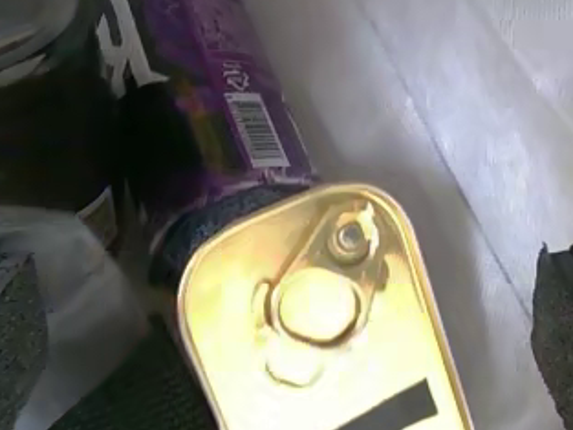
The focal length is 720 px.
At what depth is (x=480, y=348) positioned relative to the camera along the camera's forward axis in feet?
0.600

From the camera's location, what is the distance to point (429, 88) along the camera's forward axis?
207 mm

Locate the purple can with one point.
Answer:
[180, 24]

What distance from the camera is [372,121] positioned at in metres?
0.207

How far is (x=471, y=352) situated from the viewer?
18.3 centimetres

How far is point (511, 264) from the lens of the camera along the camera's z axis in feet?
0.614

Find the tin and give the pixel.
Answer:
(339,418)

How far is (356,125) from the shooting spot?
20.7 cm

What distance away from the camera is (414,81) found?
8.20 inches

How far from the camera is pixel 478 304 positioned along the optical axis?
18.6 cm
